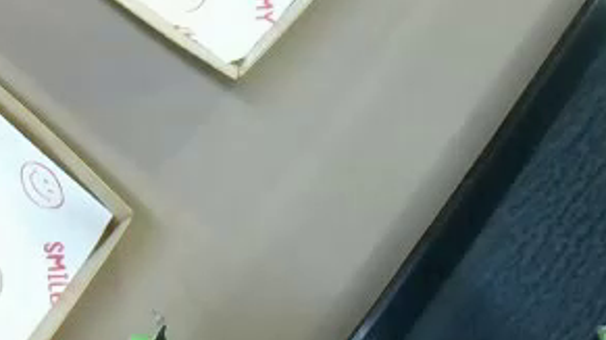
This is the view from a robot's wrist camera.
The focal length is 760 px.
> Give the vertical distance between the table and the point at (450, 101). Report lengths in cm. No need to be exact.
approx. 0 centimeters
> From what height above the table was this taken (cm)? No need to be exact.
approx. 25 centimeters
